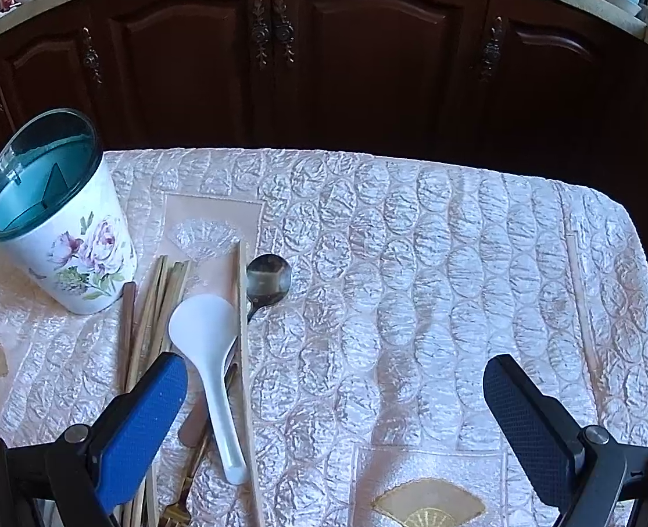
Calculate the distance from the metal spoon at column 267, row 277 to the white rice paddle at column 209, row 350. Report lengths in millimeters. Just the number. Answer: 71
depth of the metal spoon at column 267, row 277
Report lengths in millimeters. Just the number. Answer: 273
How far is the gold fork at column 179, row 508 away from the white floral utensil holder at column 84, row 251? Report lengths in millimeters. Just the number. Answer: 189
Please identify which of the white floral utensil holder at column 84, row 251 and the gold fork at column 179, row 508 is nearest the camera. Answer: gold fork
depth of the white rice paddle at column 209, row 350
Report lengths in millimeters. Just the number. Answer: 243
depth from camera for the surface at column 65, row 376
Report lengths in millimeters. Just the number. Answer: 224
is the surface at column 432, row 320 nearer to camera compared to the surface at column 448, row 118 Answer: yes
